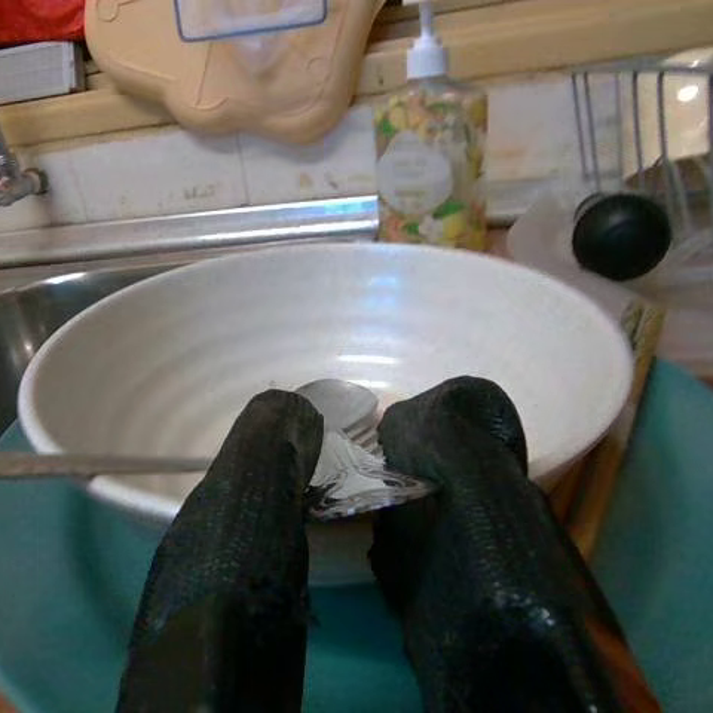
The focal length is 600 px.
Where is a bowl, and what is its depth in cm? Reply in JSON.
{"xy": [149, 375], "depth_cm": 20.4}
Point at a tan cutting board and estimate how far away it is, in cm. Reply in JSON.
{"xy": [213, 89], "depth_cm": 53.9}
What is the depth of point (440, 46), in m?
0.402
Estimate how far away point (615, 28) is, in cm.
46.8
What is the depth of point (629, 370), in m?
0.143
